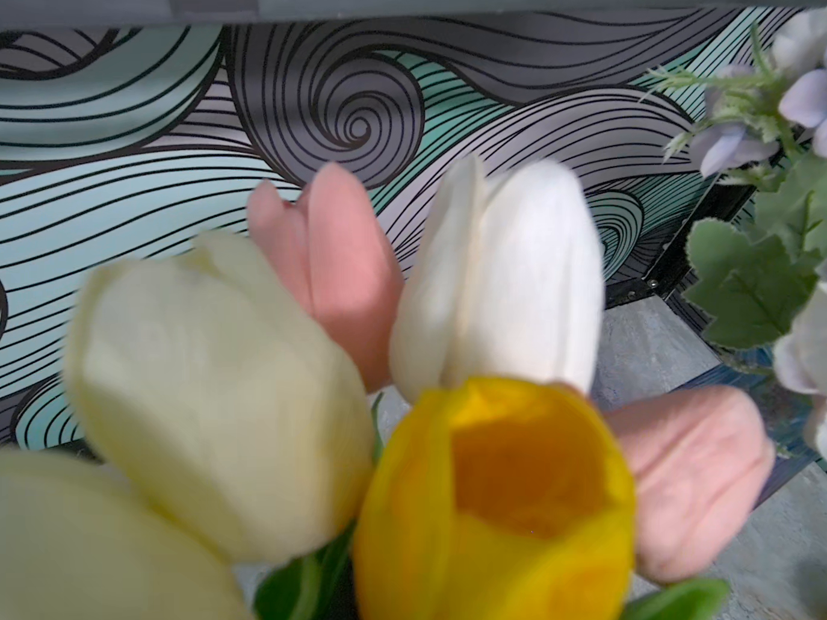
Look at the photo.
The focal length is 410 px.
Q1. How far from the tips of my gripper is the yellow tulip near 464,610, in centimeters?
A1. about 4.7 cm

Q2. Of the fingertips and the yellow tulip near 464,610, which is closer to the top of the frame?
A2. the fingertips

